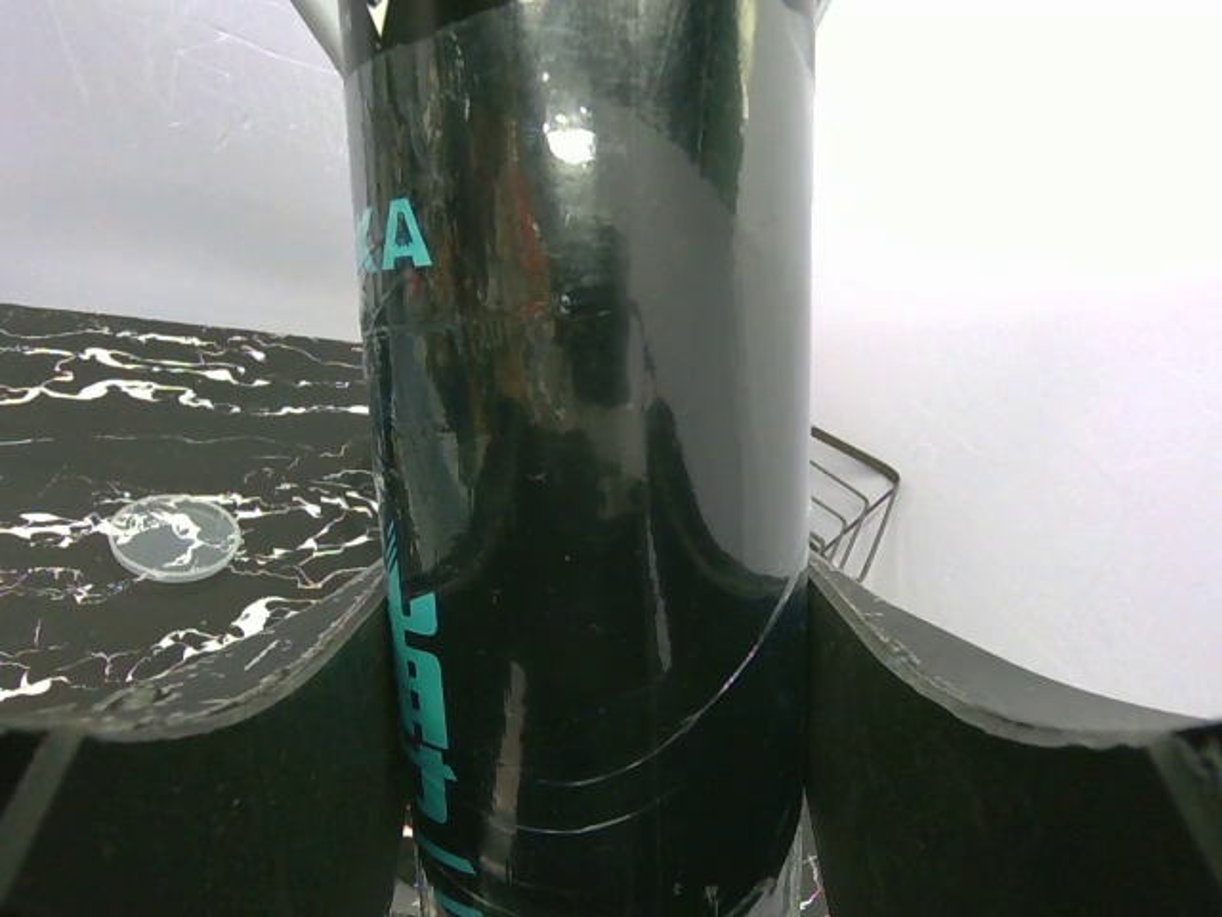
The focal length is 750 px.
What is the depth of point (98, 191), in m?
0.555
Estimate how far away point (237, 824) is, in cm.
7.1
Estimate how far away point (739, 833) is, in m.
0.106
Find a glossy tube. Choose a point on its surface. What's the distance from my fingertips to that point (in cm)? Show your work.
Where the fingertips would meet: pixel (609, 564), depth ≈ 14.9 cm
Glossy tube: pixel (583, 172), depth ≈ 8.5 cm
Ahead = object depth − fingertip depth = 8.5 − 14.9 = -6.4 cm
Right of the fingertips ≈ -0.2 cm
Down from the fingertips ≈ -5.3 cm
Straight-line distance = √(ahead² + right² + down²) = √((-6.4)² + (-0.2)² + (-5.3)²) = 8.3 cm
